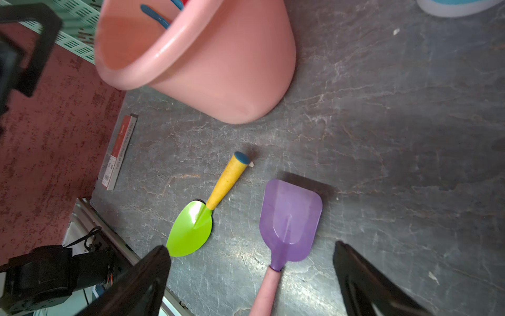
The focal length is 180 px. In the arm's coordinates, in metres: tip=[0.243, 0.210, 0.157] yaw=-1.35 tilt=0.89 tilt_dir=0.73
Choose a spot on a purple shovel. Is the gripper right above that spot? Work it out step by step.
Purple shovel: pixel (292, 208)
Spot straight below the gripper: (309, 231)
Offset right in the picture: about -0.019 m
Offset up in the picture: about 0.023 m
Picture right, in the arm's axes = (cos(yaw), sin(yaw)) = (cos(-1.35), sin(-1.35)) = (0.219, -0.976)
Picture up, in the arm's axes = (-sin(yaw), cos(yaw)) = (0.976, 0.219)
Move = offset right * picture right + offset up * picture up = -0.019 * (0.219, -0.976) + 0.023 * (0.976, 0.219) = (0.018, 0.024) m
New position = tip + move = (0.243, 0.210) + (0.018, 0.024) = (0.261, 0.234) m
Length of the move = sqrt(0.018^2 + 0.024^2) = 0.030 m
Lined up (within 0.02 m)? 0.030 >= 0.02, so no
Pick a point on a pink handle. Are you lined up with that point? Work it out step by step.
Pink handle: pixel (263, 302)
Spot straight below the gripper: (309, 231)
Offset right in the picture: about -0.057 m
Offset up in the picture: about -0.076 m
Picture right, in the arm's axes = (cos(yaw), sin(yaw)) = (cos(-1.35), sin(-1.35)) = (0.219, -0.976)
Picture up, in the arm's axes = (-sin(yaw), cos(yaw)) = (0.976, 0.219)
Move = offset right * picture right + offset up * picture up = -0.057 * (0.219, -0.976) + (-0.076) * (0.976, 0.219) = (-0.087, 0.039) m
New position = tip + move = (0.243, 0.210) + (-0.087, 0.039) = (0.156, 0.249) m
Length of the move = sqrt((-0.087)^2 + 0.039^2) = 0.095 m
Lined up (within 0.02 m)? 0.095 >= 0.02, so no
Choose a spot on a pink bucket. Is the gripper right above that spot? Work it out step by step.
Pink bucket: pixel (220, 62)
Spot straight below the gripper: (309, 231)
Offset right in the picture: about -0.036 m
Offset up in the picture: about 0.137 m
Picture right, in the arm's axes = (cos(yaw), sin(yaw)) = (cos(-1.35), sin(-1.35)) = (0.219, -0.976)
Picture up, in the arm's axes = (-sin(yaw), cos(yaw)) = (0.976, 0.219)
Move = offset right * picture right + offset up * picture up = -0.036 * (0.219, -0.976) + 0.137 * (0.976, 0.219) = (0.126, 0.065) m
New position = tip + move = (0.243, 0.210) + (0.126, 0.065) = (0.369, 0.275) m
Length of the move = sqrt(0.126^2 + 0.065^2) = 0.142 m
Lined up (within 0.02 m)? 0.142 >= 0.02, so no
